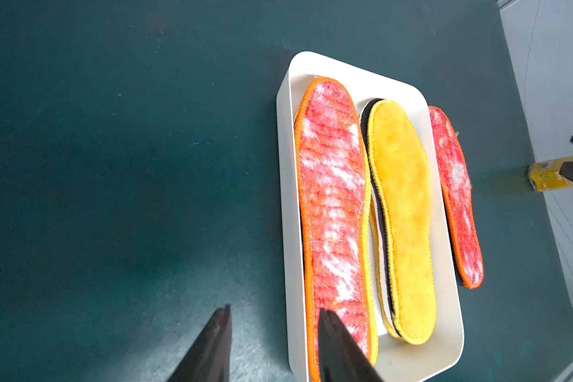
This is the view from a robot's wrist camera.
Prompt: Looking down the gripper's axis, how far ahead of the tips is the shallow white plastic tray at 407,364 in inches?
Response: 2.4 inches along the approach axis.

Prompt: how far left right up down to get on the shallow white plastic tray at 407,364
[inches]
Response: 4.7 inches right and 5.5 inches down to line up with the shallow white plastic tray at 407,364.

